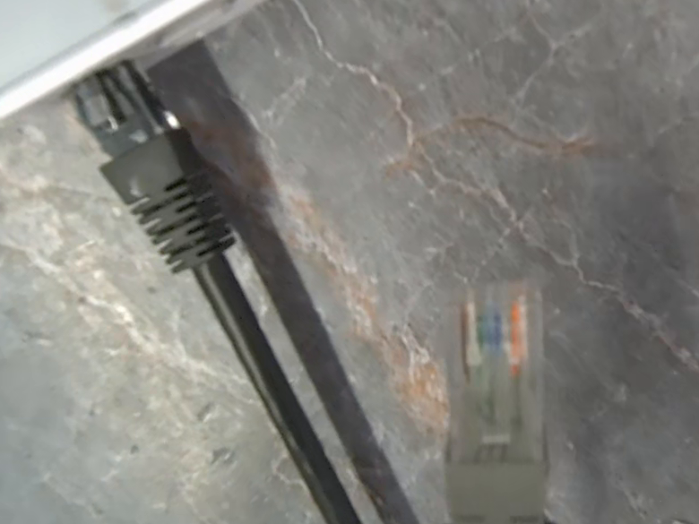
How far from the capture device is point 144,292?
5.36 inches

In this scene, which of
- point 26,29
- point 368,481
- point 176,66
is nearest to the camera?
point 26,29

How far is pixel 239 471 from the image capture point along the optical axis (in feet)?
0.477

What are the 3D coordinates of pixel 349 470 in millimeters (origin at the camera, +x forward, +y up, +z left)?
(143, -44, -2)

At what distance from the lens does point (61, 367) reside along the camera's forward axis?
0.142 meters

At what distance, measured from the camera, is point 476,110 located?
119mm

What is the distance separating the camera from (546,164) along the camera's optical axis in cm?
12.0

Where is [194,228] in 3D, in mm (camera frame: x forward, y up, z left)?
(118, 6, 26)

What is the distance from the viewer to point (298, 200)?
128mm

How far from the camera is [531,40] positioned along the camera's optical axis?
114 millimetres

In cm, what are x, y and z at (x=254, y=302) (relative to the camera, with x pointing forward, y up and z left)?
(13.4, -0.7, 1.8)

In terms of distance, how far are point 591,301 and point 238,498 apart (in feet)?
0.291

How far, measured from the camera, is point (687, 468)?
136mm

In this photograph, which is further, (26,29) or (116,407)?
(116,407)

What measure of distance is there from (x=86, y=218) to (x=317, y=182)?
1.77 inches

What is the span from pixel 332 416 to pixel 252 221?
44 millimetres

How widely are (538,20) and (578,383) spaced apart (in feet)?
0.250

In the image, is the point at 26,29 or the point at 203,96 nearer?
the point at 26,29

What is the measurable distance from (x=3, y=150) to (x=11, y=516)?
0.073 m

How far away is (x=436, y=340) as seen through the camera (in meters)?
0.133

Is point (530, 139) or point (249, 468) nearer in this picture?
point (530, 139)

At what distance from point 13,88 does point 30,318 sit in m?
0.051

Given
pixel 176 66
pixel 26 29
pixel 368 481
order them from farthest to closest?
pixel 368 481, pixel 176 66, pixel 26 29
